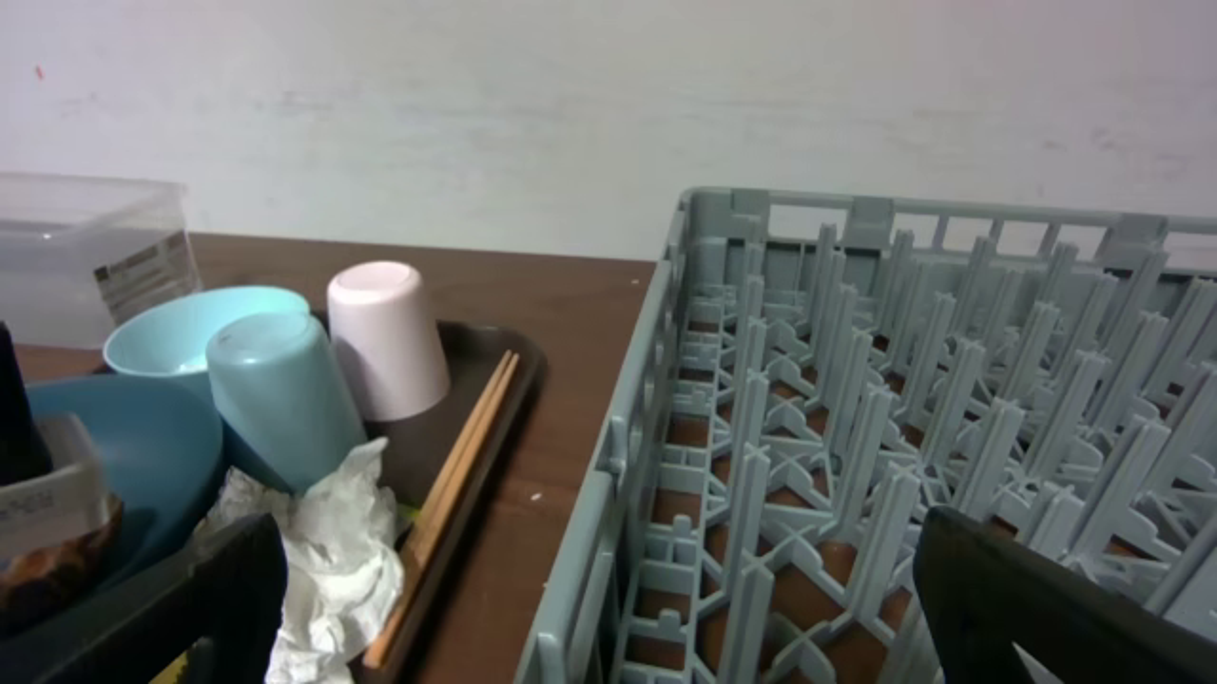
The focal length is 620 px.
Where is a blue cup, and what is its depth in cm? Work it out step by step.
Position in the image: (280, 392)
Edges: (227, 423), (340, 377)
Size in pixels = sqrt((340 - 227)**2 + (423 - 377)**2) = 122 px
True size ~ 5.9 cm
Distance from the camera = focal length * true size / size in pixels = 620 * 5.9 / 122 = 30.0 cm
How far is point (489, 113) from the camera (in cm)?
57.6
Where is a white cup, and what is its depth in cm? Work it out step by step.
Position in the image: (383, 322)
Edges: (364, 265), (408, 416)
Size in pixels = sqrt((408 - 364)**2 + (416 - 265)**2) = 157 px
True size ~ 9.8 cm
Distance from the camera = focal length * true size / size in pixels = 620 * 9.8 / 157 = 38.7 cm
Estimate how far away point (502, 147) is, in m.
0.590
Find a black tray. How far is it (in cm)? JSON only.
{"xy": [421, 436], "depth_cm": 37.6}
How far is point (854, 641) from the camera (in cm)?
25.3
